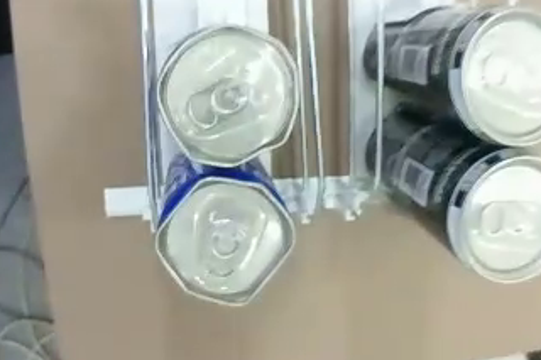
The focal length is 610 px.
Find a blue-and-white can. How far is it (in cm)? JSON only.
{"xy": [224, 235], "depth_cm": 22.9}
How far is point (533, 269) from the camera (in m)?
0.237
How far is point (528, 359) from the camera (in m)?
0.589
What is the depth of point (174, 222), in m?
0.225
